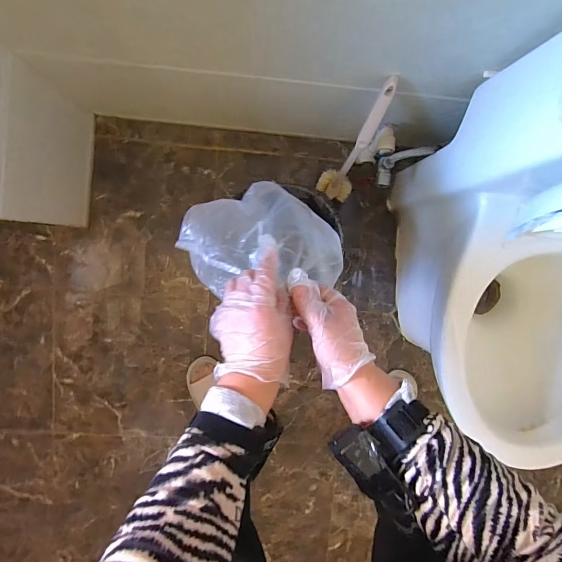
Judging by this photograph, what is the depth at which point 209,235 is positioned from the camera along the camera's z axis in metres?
0.504

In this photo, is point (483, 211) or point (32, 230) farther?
point (32, 230)

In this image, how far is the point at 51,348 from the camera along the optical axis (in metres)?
0.988

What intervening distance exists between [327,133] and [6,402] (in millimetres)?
1099

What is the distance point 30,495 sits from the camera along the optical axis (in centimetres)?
103.8

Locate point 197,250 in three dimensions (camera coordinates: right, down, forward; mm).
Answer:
(-120, -43, 523)

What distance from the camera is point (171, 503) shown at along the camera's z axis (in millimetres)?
310

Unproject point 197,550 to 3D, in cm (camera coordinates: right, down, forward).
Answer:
(-6.8, 22.1, 29.9)

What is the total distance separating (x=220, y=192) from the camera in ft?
3.177

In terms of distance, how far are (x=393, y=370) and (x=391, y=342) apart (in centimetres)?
8.2

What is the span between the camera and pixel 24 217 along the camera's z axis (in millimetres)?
702

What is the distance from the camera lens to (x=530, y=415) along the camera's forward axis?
0.726m

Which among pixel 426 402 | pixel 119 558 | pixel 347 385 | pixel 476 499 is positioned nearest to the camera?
pixel 119 558

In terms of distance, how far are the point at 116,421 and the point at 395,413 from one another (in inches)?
36.12

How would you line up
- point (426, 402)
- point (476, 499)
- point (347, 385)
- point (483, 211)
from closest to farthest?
1. point (476, 499)
2. point (347, 385)
3. point (483, 211)
4. point (426, 402)

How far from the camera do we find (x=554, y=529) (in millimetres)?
292

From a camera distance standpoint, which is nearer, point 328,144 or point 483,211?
point 483,211

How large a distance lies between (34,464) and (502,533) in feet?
3.885

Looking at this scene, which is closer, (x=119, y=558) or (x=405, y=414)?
(x=119, y=558)

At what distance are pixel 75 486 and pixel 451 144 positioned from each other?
1.261 meters

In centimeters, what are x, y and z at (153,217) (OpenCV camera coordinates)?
(-33.7, -16.7, 96.6)

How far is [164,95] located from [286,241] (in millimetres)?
570

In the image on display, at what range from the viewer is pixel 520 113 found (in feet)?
1.548
